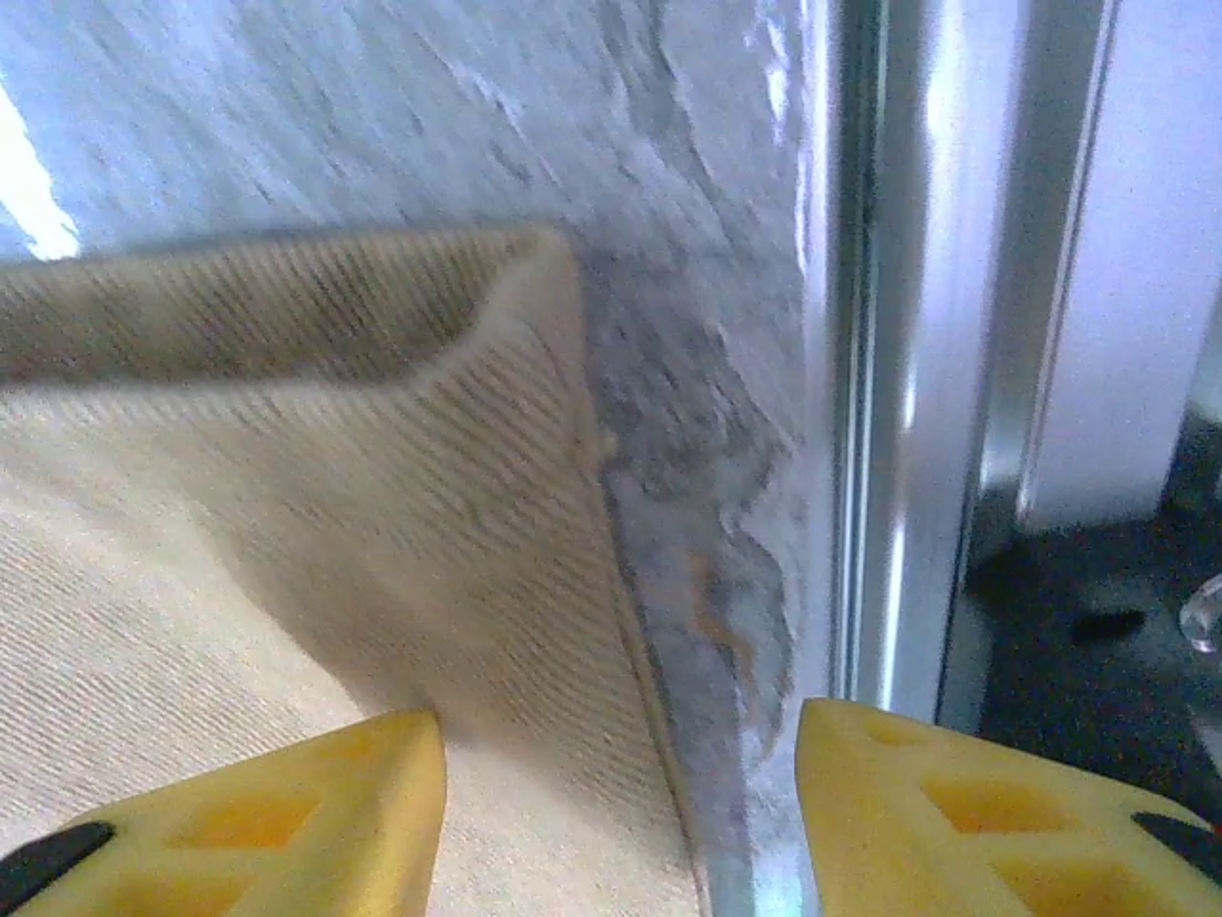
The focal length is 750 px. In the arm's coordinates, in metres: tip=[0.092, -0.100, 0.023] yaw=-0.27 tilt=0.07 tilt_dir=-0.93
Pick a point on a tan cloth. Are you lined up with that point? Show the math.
Tan cloth: at (302, 501)
Where the gripper would land: (618, 699)
Gap right in the picture ≈ -0.035 m
Gap up in the picture ≈ 0.033 m
Picture right, in the arm's axes = (cos(yaw), sin(yaw)) = (cos(-0.27), sin(-0.27)) = (0.964, -0.267)
Picture up, in the arm's axes = (-sin(yaw), cos(yaw)) = (0.267, 0.964)
Move = gap right · picture right + gap up · picture up = -0.035 · (0.964, -0.267) + 0.033 · (0.267, 0.964) = (-0.025, 0.041) m
New position = tip + move = (0.092, -0.100) + (-0.025, 0.041) = (0.067, -0.059) m
Length of the move = √((-0.025)² + 0.041²) = 0.048 m
Lined up (within 0.02 m)? 0.048 ≥ 0.02, so no
